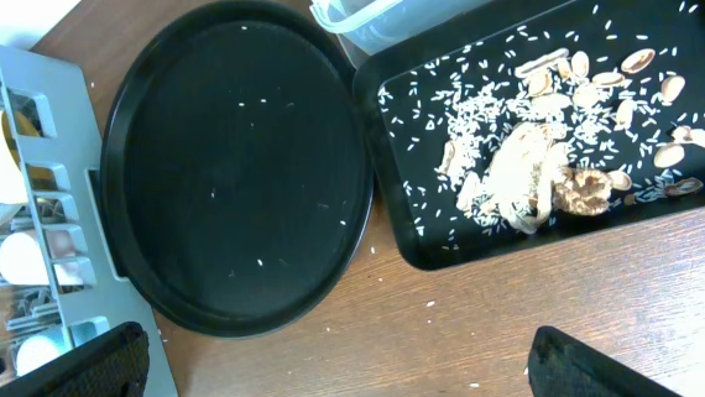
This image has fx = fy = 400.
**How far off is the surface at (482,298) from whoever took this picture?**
34.6cm

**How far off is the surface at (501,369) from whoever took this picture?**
34.0cm

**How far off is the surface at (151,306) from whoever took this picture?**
46.0cm

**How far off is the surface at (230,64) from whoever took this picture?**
44.3cm

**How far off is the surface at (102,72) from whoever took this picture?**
53.0cm

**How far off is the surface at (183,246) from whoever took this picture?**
46.5cm

